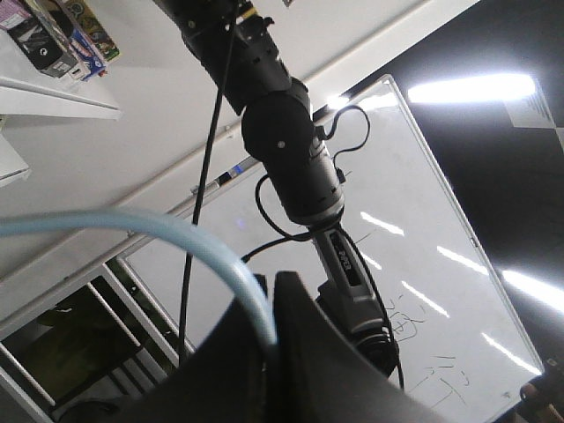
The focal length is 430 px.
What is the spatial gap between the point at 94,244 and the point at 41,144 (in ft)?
1.24

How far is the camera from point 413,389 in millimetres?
1299

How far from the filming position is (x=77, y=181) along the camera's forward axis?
1359 millimetres

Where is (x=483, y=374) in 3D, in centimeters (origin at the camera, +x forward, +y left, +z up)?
(133.6, -63.7, -54.5)

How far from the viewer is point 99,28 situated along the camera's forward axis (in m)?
0.96

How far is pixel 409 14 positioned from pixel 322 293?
128.1 centimetres

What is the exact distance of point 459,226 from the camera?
1264 millimetres

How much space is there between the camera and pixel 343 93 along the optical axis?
1465 millimetres

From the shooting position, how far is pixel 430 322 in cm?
128.3

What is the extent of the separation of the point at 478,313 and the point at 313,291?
51.5cm

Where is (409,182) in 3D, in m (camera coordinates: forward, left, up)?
(1.220, -0.380, 0.033)

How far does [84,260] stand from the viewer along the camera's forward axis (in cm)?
120.1

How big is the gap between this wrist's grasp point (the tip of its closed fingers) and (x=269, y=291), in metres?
1.06

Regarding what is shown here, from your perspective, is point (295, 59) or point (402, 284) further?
point (295, 59)

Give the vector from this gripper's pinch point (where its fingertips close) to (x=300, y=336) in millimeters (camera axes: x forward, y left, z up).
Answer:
(-37, -5, 3)

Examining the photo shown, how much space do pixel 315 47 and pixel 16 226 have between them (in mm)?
1426

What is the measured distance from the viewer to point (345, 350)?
80 mm

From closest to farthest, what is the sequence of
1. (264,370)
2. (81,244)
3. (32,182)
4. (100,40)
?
1. (264,370)
2. (100,40)
3. (81,244)
4. (32,182)

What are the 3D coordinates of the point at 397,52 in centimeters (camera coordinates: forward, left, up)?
(147.4, -42.0, 47.9)

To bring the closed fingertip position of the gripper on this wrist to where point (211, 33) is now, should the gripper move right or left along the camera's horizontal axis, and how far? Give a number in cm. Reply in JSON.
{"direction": "left", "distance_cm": 4.8}

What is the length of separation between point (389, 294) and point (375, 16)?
0.90 metres

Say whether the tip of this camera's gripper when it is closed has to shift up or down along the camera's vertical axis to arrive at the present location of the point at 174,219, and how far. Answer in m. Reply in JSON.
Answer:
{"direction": "up", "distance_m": 0.025}

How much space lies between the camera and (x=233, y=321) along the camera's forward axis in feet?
0.29

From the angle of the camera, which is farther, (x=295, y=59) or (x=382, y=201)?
(x=295, y=59)

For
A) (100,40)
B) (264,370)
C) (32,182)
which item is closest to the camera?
(264,370)

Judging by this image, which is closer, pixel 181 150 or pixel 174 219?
pixel 174 219
